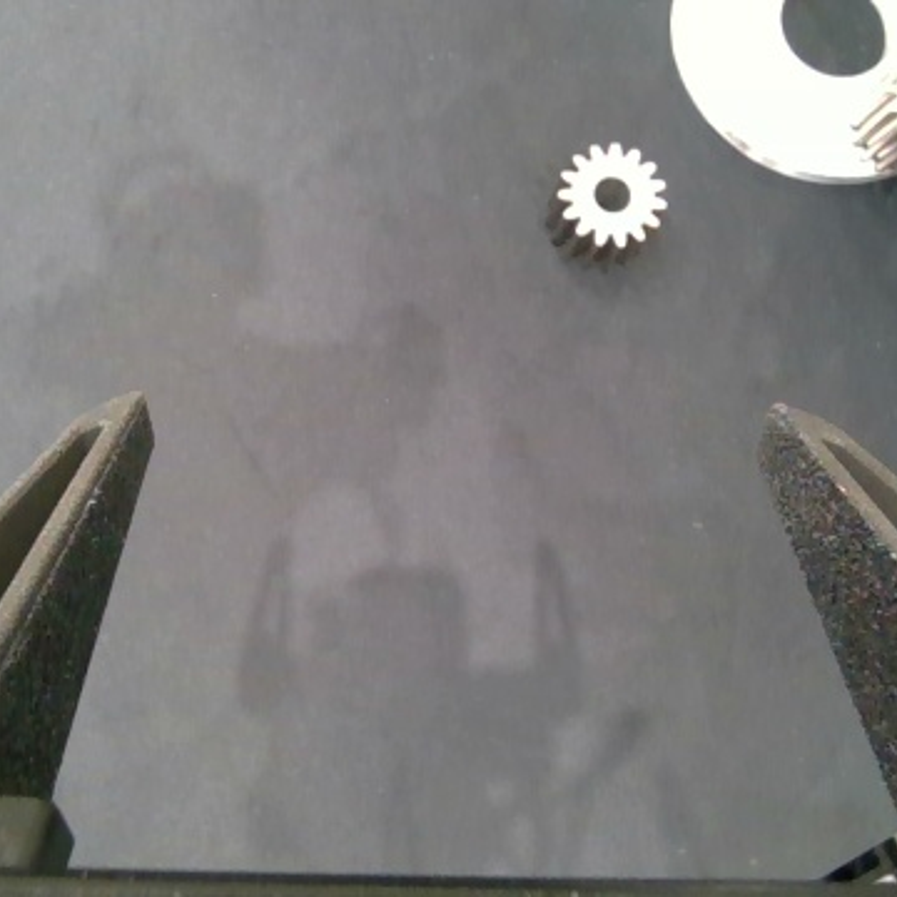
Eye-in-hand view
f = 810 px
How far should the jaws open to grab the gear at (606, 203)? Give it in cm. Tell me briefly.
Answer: To grasp the gear at (606, 203), the gripper must open about 4.1 cm.
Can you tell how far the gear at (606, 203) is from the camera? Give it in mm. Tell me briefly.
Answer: From the viewpoint of this photo, the gear at (606, 203) is 323 mm away.
